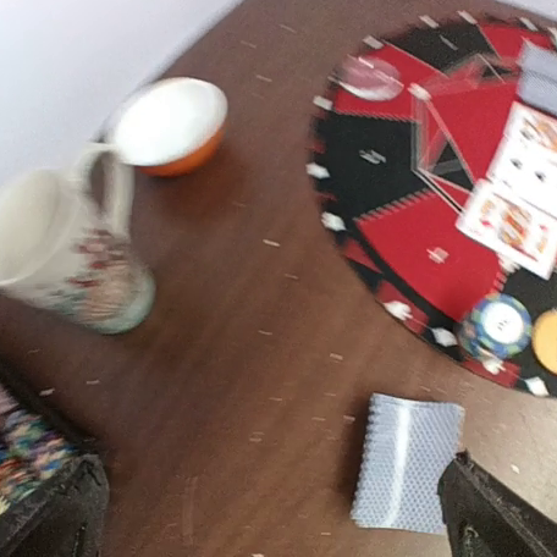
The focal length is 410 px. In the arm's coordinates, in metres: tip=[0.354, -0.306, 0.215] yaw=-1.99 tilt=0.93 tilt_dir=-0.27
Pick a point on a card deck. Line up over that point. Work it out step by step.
Card deck: at (497, 218)
Going straight down, the gripper lands at: (332, 477)
Gap right in the picture ≈ 0.160 m
Gap up in the picture ≈ 0.197 m
Picture right, in the arm's axes = (cos(yaw), sin(yaw)) = (cos(-1.99), sin(-1.99)) = (-0.407, -0.913)
Picture up, in the arm's axes = (-sin(yaw), cos(yaw)) = (0.913, -0.407)
Move = gap right * picture right + gap up * picture up = 0.160 * (-0.407, -0.913) + 0.197 * (0.913, -0.407) = (0.115, -0.226) m
Goal = tip + move = (0.354, -0.306) + (0.115, -0.226) = (0.469, -0.532) m
Distance to move = sqrt(0.115^2 + (-0.226)^2) = 0.254 m
Lined up before the move (within 0.02 m)? 0.254 >= 0.02, so no
